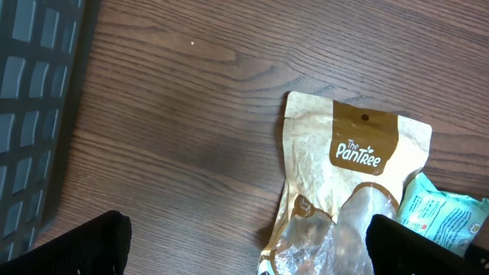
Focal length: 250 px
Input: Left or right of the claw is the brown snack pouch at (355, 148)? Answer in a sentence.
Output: To line up with the brown snack pouch at (355, 148), the gripper must shift right.
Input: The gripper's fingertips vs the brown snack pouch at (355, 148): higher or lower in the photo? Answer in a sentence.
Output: In the photo, the gripper's fingertips appear lower than the brown snack pouch at (355, 148).
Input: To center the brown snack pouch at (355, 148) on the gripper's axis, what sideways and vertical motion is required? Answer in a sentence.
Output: Aligning the claw with the brown snack pouch at (355, 148) in gripper coordinates takes 10.1 cm right and 3.6 cm down.
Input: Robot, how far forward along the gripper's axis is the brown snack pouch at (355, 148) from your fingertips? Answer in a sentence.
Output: Along where the gripper points, the separation between its tips and the brown snack pouch at (355, 148) is 13.0 cm.
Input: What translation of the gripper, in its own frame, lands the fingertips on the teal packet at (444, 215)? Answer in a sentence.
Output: In the end effector's own frame, reaching the teal packet at (444, 215) takes a move of 19.5 cm right, 10.1 cm down and 11.3 cm forward.
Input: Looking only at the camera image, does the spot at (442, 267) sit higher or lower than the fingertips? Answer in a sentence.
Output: In the camera image, the spot at (442, 267) appears lower than the fingertips.
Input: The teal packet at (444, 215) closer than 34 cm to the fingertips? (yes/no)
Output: Yes.
